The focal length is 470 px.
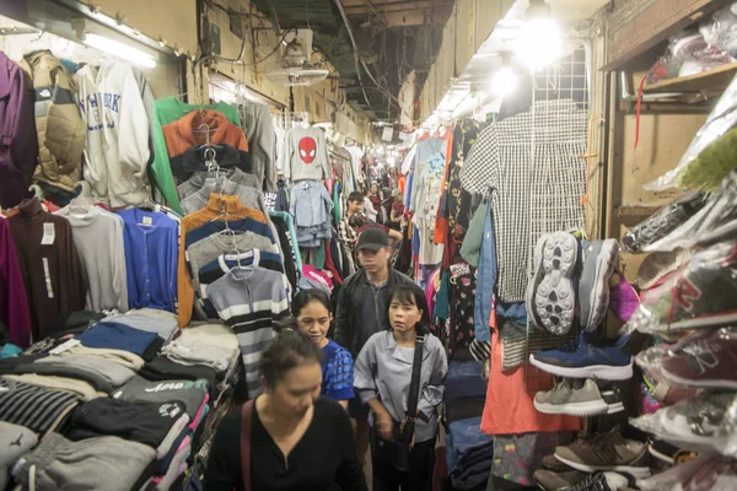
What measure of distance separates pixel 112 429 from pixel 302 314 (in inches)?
41.7

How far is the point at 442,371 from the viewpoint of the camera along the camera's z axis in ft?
8.63

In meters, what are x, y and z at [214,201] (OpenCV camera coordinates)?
(-0.99, -0.28, 3.03)

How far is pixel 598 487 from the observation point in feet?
7.08

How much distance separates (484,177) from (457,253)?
40.6 inches

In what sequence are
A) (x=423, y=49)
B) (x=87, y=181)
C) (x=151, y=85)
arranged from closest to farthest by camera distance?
(x=87, y=181), (x=151, y=85), (x=423, y=49)

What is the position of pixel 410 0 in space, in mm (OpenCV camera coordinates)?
(555, -3212, 6203)

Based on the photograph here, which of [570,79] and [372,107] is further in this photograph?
[372,107]

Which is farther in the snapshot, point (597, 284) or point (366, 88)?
point (366, 88)

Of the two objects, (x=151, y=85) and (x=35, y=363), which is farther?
(x=151, y=85)

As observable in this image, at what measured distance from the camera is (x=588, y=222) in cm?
265

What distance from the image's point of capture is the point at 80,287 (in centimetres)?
276

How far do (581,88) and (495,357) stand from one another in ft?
5.36

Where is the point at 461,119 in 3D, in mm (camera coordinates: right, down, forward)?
(704, -956, 3592)

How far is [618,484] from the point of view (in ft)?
7.00

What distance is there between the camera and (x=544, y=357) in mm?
2281

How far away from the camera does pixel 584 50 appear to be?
2.69 metres

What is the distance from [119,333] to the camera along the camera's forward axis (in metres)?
2.40

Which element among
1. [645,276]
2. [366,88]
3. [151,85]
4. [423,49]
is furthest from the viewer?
[366,88]

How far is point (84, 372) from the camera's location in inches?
77.7

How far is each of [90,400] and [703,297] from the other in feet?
6.73

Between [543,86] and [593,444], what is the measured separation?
1.98 meters

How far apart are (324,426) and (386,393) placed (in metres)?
1.00
